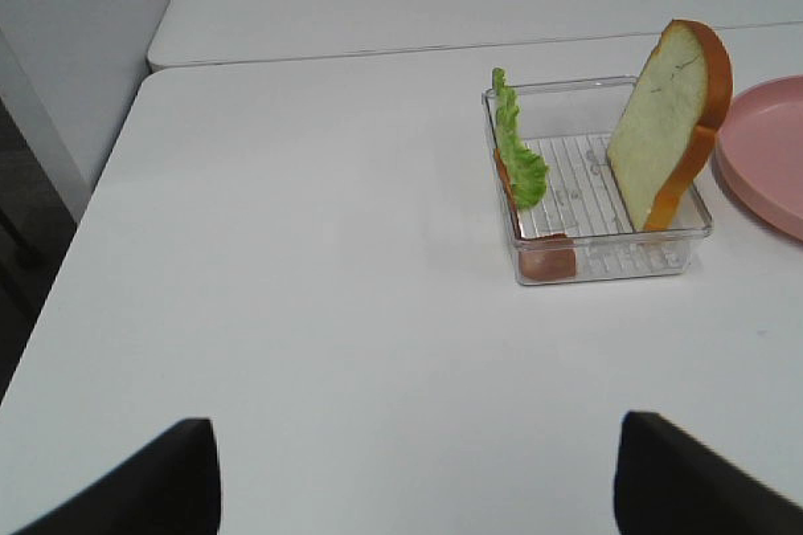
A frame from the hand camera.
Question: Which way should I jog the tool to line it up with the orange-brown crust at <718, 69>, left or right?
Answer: My answer: right.

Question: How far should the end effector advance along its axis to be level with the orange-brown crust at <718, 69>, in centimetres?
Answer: The orange-brown crust at <718, 69>: 33cm.

